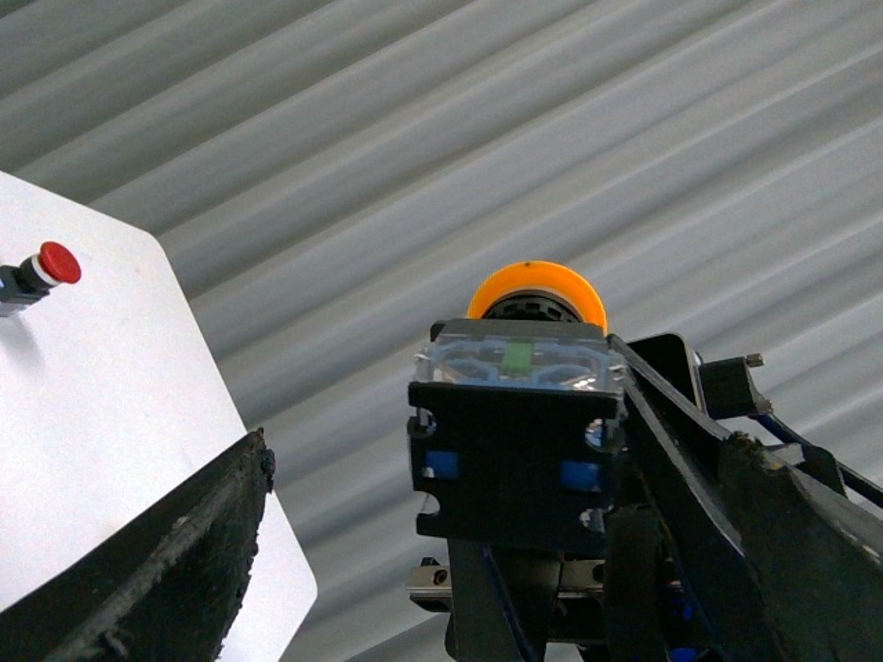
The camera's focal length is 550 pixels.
The red-capped button closer than 22 centimetres to the fingertips? -> Nope
